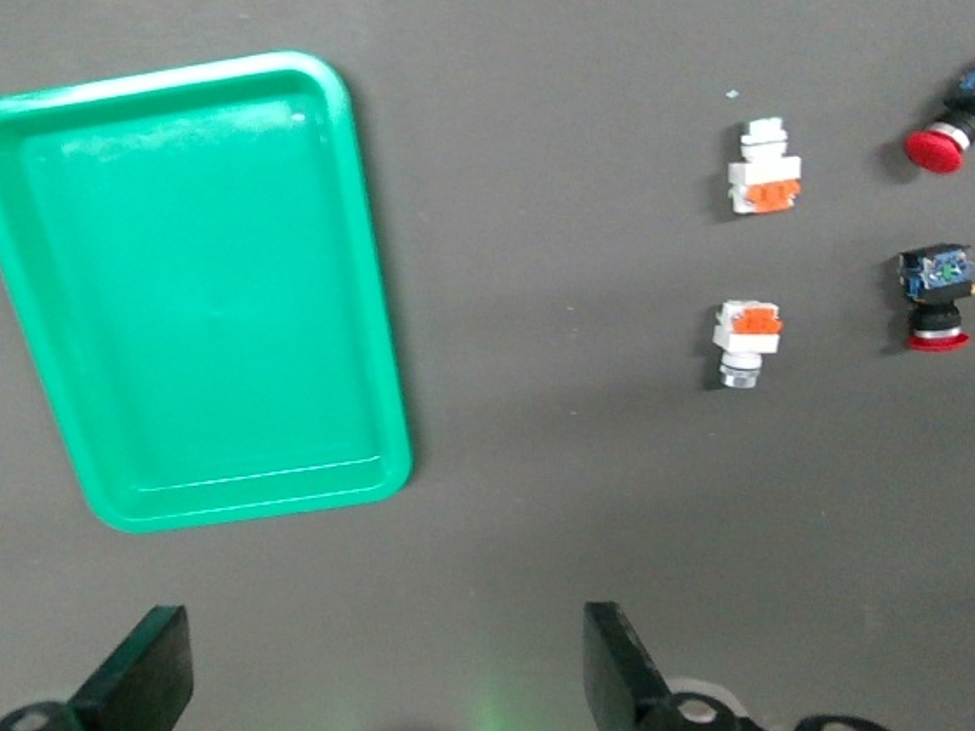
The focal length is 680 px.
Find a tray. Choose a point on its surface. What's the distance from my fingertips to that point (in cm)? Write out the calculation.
Where the fingertips would meet: at (389, 648), depth ≈ 16.4 cm
Tray: at (202, 301), depth ≈ 51.2 cm
Ahead = object depth − fingertip depth = 51.2 − 16.4 = 34.8 cm
Right of the fingertips ≈ -16.4 cm
Down from the fingertips ≈ -13.2 cm
Distance = √(ahead² + right² + down²) = √(34.8² + (-16.4)² + (-13.2)²) = 40.7 cm
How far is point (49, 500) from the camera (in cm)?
57.2
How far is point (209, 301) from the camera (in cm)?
51.2
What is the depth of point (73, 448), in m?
0.525
